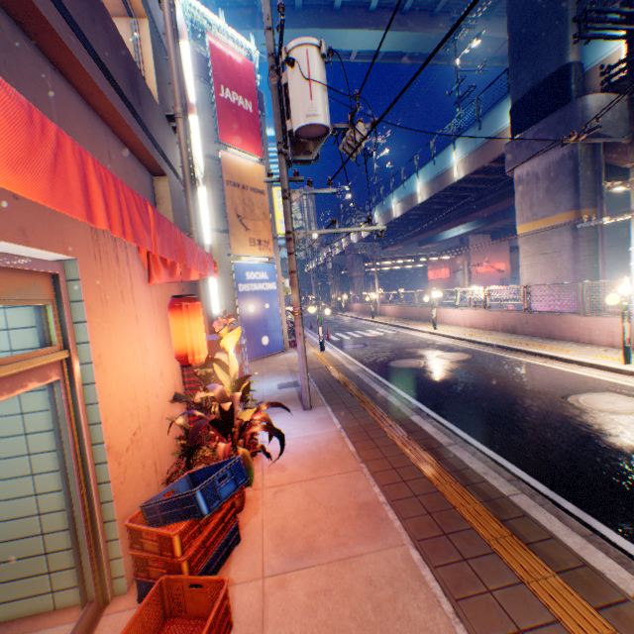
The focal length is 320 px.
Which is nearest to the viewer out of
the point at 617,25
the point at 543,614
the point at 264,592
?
the point at 543,614

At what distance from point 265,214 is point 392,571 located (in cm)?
1454

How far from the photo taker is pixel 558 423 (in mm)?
6168

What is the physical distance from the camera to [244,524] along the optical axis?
12.9 ft

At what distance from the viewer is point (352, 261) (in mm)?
44375

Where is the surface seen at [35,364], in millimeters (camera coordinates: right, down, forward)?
(-2151, 359, 2420)

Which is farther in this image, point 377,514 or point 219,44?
point 219,44

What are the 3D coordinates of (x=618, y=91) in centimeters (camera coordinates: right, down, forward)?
(1199, -896, 1260)

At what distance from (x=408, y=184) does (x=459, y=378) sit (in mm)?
22692

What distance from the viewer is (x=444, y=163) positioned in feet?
72.8

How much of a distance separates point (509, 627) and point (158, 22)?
36.5ft

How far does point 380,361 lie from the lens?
12.9m

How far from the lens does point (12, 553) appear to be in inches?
116

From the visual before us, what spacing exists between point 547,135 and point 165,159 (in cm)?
1543

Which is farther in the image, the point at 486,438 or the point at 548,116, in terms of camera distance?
the point at 548,116

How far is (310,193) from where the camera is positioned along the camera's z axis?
7375 millimetres

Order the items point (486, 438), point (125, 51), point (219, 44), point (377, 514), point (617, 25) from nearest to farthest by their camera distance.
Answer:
point (377, 514), point (125, 51), point (486, 438), point (617, 25), point (219, 44)

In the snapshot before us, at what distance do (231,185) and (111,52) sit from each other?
9.67m

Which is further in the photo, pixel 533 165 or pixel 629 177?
pixel 533 165

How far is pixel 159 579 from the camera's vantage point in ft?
9.09

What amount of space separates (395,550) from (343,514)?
2.58 ft

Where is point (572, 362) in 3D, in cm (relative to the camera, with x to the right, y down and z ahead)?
(789, 139, 980)

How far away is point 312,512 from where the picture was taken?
402 cm
